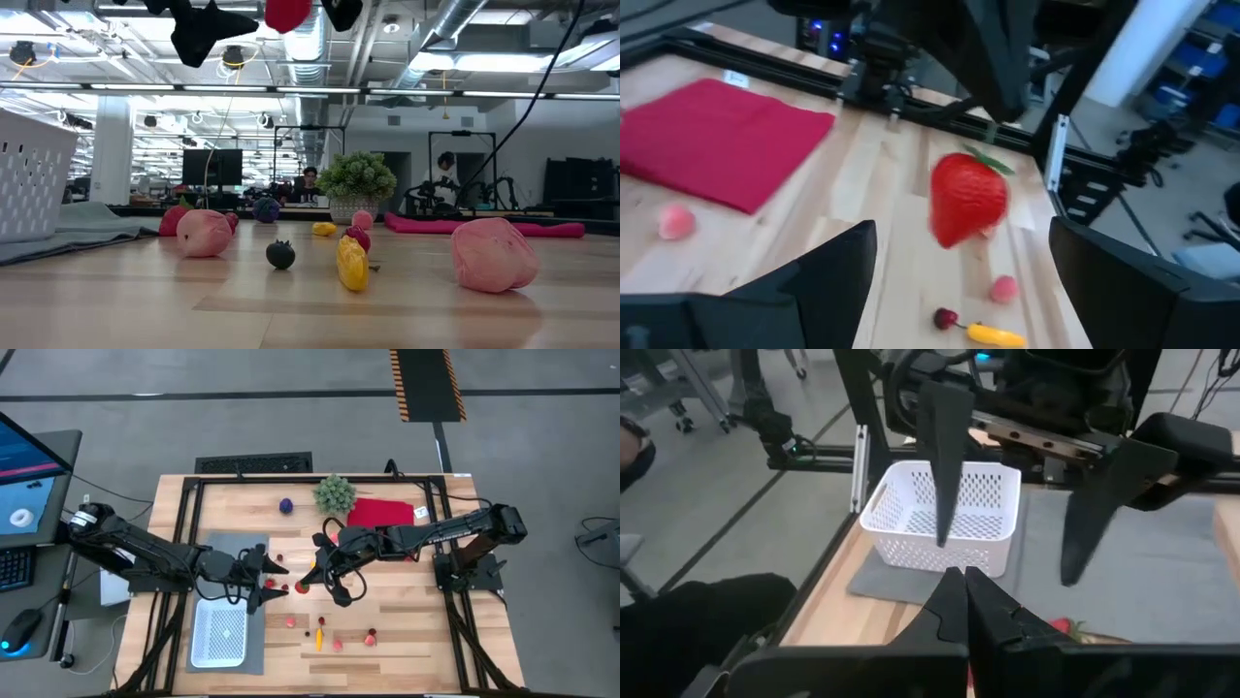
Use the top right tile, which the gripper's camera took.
Q: To point directly at the red toy strawberry located at x=966, y=198, which way does the arm need to shift in the wrist camera view, upward or downward? Answer in a sentence.
A: For pointing at the red toy strawberry located at x=966, y=198, the required shift in the wrist image is up.
